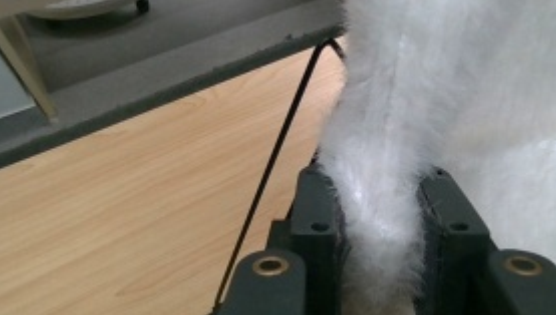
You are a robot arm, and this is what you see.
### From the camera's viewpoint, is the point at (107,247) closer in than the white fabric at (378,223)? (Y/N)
N

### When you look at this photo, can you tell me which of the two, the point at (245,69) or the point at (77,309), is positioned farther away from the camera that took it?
The point at (245,69)

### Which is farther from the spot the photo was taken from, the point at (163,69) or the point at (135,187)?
The point at (163,69)

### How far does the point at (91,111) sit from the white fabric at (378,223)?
58.1 inches

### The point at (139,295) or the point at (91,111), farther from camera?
The point at (91,111)

